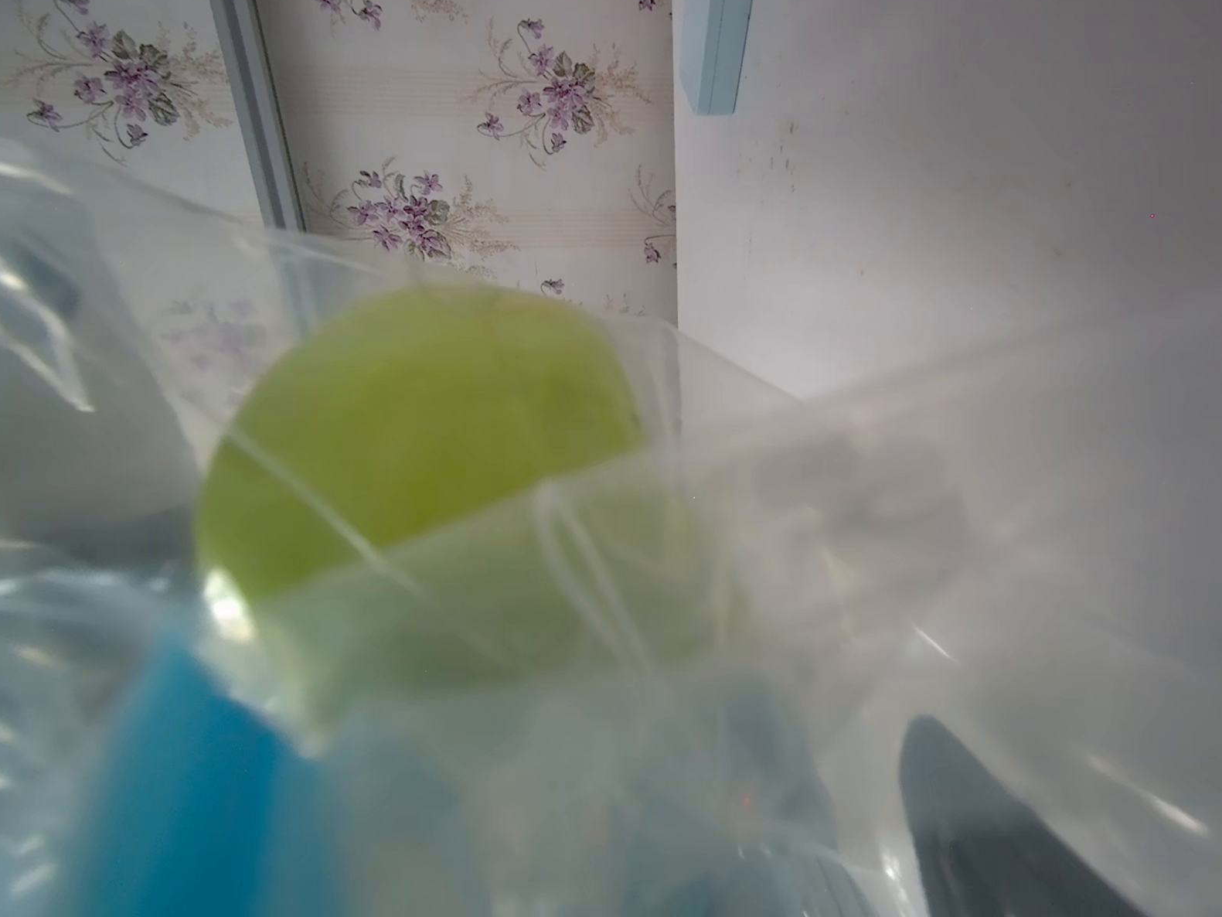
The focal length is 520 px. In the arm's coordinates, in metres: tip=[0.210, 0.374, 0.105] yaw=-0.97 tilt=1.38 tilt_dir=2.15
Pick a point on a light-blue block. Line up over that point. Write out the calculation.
Light-blue block: at (713, 61)
Going straight down, the gripper lands at: (1117, 669)
Gap right in the image ≈ -0.307 m
Gap up in the image ≈ 0.152 m
Image right, in the arm's axes = (cos(yaw), sin(yaw)) = (cos(-0.97), sin(-0.97)) = (0.565, -0.825)
Image up, in the arm's axes = (-sin(yaw), cos(yaw)) = (0.825, 0.565)
Move = gap right × image right + gap up × image up = -0.307 × (0.565, -0.825) + 0.152 × (0.825, 0.565) = (-0.048, 0.339) m
Target = tip + move = (0.210, 0.374) + (-0.048, 0.339) = (0.162, 0.713) m
Distance to move = √((-0.048)² + 0.339²) = 0.342 m
Already lined up (within 0.02 m)? 0.342 ≥ 0.02, so no
